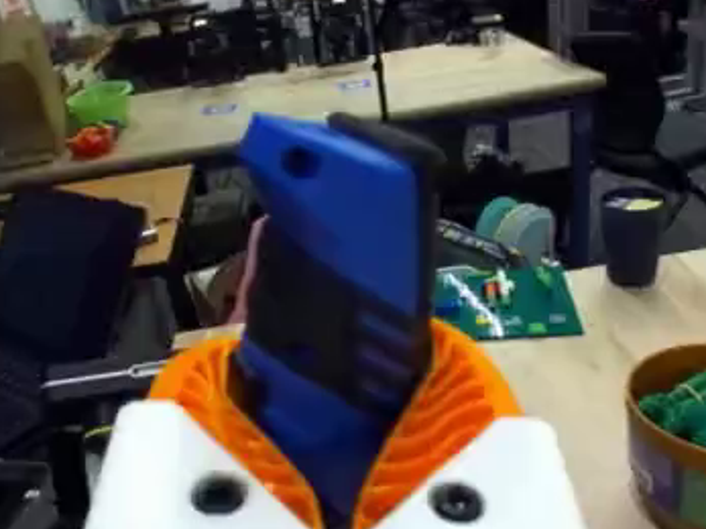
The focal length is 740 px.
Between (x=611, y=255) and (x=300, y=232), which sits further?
(x=611, y=255)

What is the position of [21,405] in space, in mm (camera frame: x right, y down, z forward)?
(-381, 162, 834)

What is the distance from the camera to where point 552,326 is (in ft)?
2.720

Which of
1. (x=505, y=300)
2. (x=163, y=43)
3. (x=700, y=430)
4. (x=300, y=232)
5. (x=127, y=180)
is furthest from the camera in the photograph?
(x=163, y=43)

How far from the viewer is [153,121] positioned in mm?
2460

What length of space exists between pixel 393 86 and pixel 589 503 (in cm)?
200.4

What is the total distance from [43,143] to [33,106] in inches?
4.38

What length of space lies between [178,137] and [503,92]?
3.180ft

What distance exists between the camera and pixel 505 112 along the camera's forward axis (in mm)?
2211

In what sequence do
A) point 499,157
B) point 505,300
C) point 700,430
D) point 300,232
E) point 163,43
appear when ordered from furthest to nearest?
point 163,43
point 499,157
point 505,300
point 700,430
point 300,232

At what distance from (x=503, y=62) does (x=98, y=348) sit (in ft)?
6.559

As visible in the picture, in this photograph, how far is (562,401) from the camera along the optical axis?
0.710 m

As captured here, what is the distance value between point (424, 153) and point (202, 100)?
261.7 centimetres

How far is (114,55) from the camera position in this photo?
3837mm

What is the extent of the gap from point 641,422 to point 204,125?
6.488 ft

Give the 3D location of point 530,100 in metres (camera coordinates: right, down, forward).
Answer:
(0.512, -0.476, 2.206)

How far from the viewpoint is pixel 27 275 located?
101.5 centimetres

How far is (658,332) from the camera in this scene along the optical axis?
798mm

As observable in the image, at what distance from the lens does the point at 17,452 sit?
0.757m

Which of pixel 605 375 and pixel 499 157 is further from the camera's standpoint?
pixel 499 157

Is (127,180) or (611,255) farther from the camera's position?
(127,180)

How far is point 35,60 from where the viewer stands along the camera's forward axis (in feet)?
7.143

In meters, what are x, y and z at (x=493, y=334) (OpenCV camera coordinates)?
(0.155, 0.078, 0.830)
